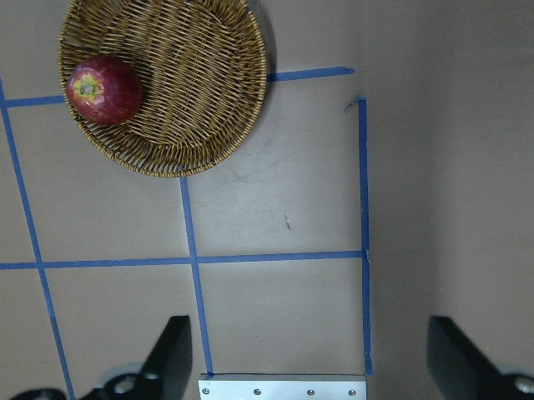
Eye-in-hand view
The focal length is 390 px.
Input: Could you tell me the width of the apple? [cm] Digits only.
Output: 7.8
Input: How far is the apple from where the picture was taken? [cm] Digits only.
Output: 42.4
